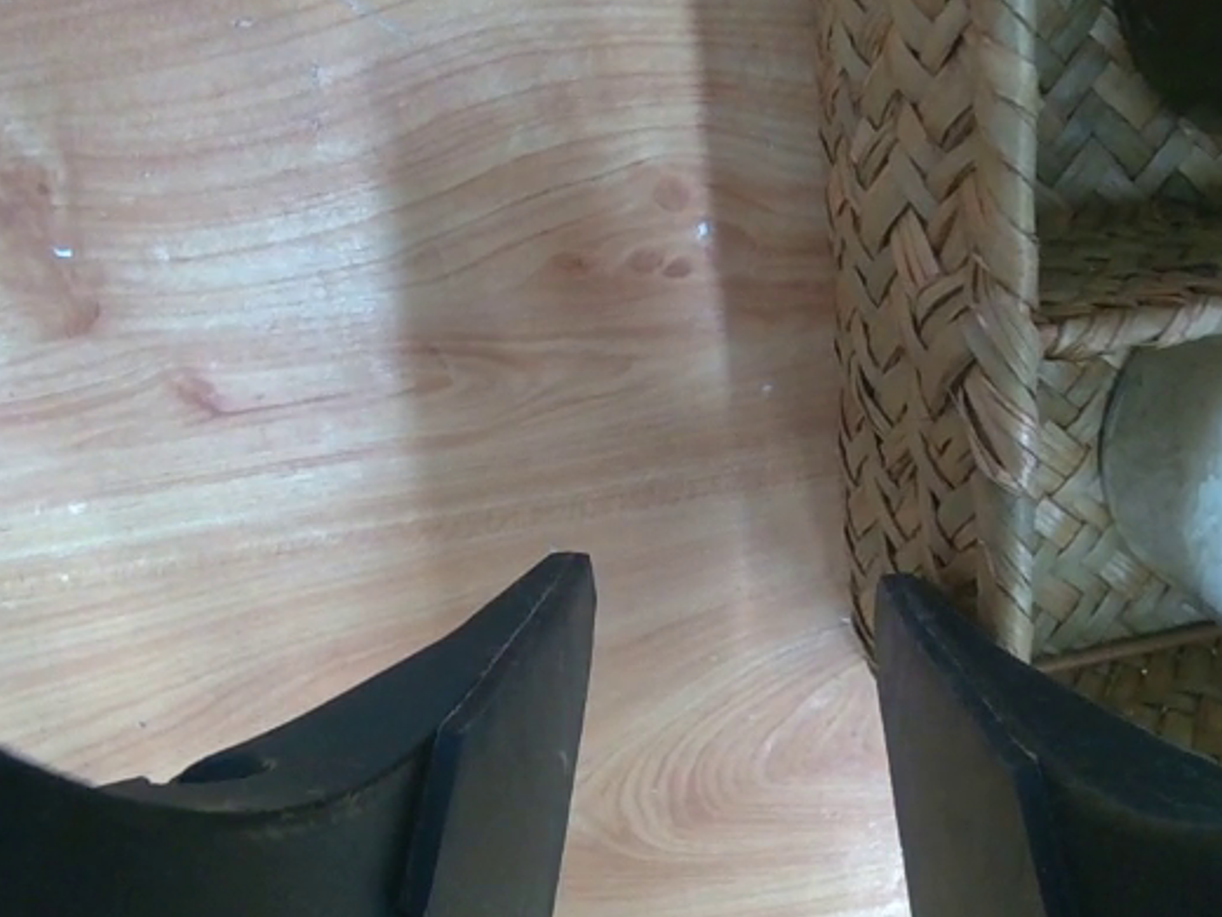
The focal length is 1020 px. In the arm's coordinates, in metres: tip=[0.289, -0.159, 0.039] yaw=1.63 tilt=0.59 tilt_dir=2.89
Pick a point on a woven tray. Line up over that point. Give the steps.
Woven tray: at (976, 135)
Where the gripper would land: (699, 516)
Error right in the picture ≈ 0.019 m
Error up in the picture ≈ 0.064 m
Picture right, in the arm's axes = (cos(yaw), sin(yaw)) = (cos(1.63), sin(1.63)) = (-0.059, 0.998)
Picture up, in the arm's axes = (-sin(yaw), cos(yaw)) = (-0.998, -0.059)
Move = error right * picture right + error up * picture up = 0.019 * (-0.059, 0.998) + 0.064 * (-0.998, -0.059) = (-0.065, 0.015) m
Target = tip + move = (0.289, -0.159) + (-0.065, 0.015) = (0.224, -0.144) m
Distance to move = sqrt((-0.065)^2 + 0.015^2) = 0.067 m
Already lined up (within 0.02 m)? 0.067 >= 0.02, so no
